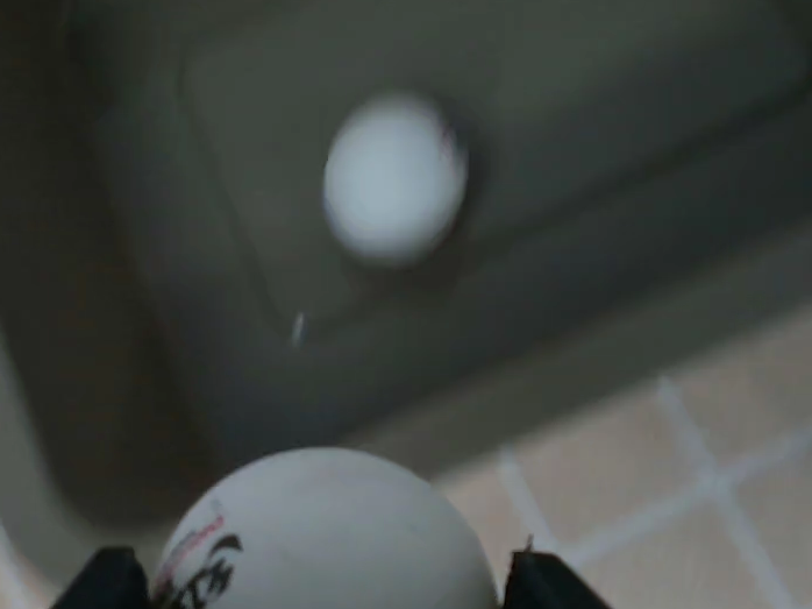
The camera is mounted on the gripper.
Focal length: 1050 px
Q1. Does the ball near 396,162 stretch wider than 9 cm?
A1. no

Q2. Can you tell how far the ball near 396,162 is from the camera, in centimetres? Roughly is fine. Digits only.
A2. 27

